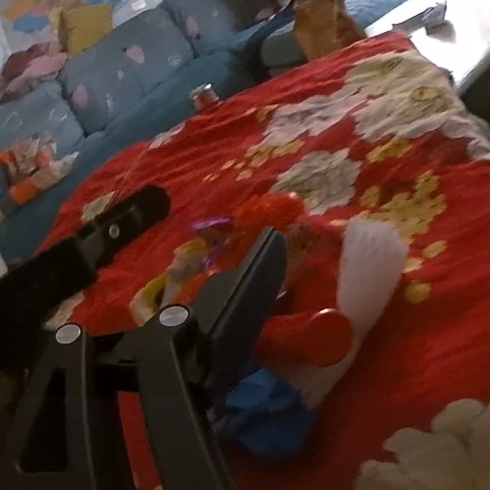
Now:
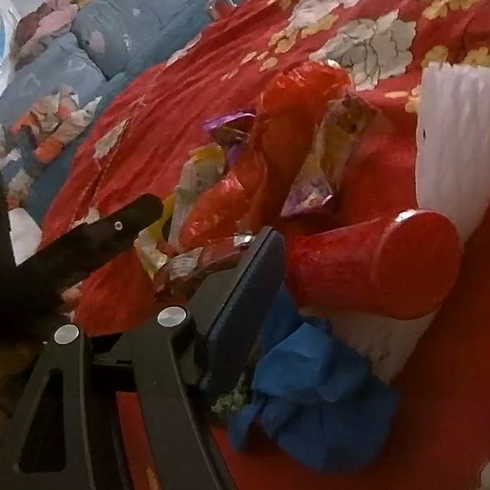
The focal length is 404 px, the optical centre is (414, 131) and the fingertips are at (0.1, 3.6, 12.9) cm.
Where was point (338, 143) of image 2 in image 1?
[293, 255]
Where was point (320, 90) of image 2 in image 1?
[282, 216]
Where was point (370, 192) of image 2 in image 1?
[312, 292]
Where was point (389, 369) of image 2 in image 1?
[312, 401]
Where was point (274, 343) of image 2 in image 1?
[244, 376]
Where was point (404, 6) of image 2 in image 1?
[354, 146]
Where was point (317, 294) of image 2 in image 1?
[271, 352]
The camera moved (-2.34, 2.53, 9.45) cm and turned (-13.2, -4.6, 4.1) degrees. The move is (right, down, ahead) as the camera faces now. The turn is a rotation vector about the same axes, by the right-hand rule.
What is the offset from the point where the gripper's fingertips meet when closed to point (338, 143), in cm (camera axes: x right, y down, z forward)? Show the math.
In image 1: (293, 255)
Lens distortion: too large to triangulate
Depth by eye ≈ 22.3 cm
Right of the camera = (x − centre x) × depth / focal length = (338 − 414) × 22.3 / 404 = -4.2 cm
Down from the camera = (y − centre y) × depth / focal length = (143 − 131) × 22.3 / 404 = 0.7 cm
Offset = (right, down, depth) − fingertips = (-4.2, 0.7, 22.3) − (0.1, 3.6, 12.9) = (-4.3, -2.9, 9.4) cm
Is that point where the fingertips would close? no
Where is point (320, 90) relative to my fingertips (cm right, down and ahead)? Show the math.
In image 1: (282, 216)
Lens distortion: too large to triangulate
Depth by eye ≈ 23.4 cm
Right of the camera = (x − centre x) × depth / focal length = (320 − 414) × 23.4 / 404 = -5.4 cm
Down from the camera = (y − centre y) × depth / focal length = (90 − 131) × 23.4 / 404 = -2.4 cm
Offset = (right, down, depth) − fingertips = (-5.4, -2.4, 23.4) − (0.1, 3.6, 12.9) = (-5.5, -6.0, 10.5) cm
Is that point where the fingertips would close? no
